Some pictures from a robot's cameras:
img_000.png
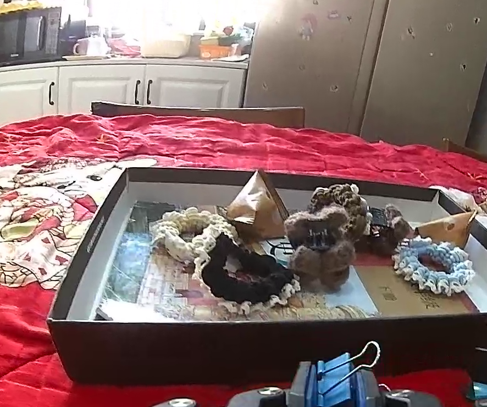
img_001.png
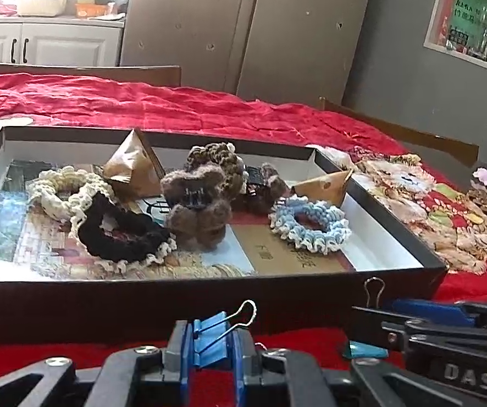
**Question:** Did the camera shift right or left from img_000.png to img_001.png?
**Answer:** right

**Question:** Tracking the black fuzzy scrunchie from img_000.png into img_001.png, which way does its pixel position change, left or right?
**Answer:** left

